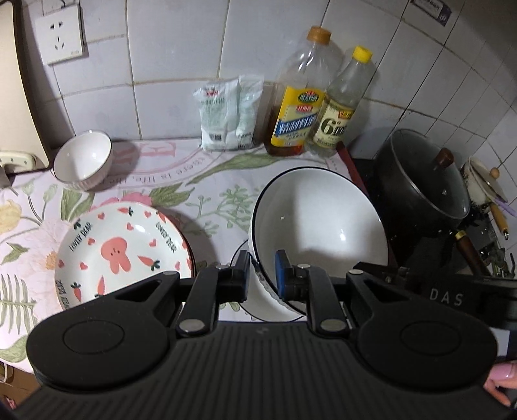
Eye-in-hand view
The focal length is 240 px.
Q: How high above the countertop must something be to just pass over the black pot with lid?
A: 13.7 centimetres.
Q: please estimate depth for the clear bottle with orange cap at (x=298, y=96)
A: 35.8 centimetres.
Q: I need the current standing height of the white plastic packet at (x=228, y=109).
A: 13.8 centimetres.
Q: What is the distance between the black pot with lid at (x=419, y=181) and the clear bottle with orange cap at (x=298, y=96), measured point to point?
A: 34.6 centimetres.
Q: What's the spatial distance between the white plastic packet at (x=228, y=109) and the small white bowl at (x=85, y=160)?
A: 28.3 centimetres.
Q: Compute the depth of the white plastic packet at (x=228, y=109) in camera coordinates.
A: 38.8 centimetres.
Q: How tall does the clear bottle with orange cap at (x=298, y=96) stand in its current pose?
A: 24.3 centimetres.
